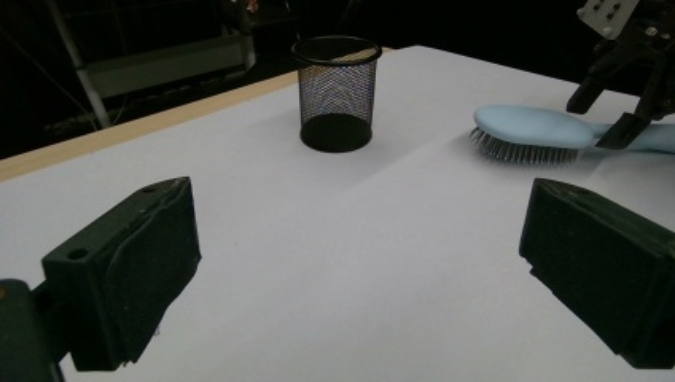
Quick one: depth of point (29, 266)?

0.254 meters

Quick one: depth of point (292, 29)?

2.210 meters

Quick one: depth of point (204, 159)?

0.366 meters

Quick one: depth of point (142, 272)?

0.068 meters

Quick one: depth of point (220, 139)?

0.399 meters

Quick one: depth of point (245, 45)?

1.760 meters

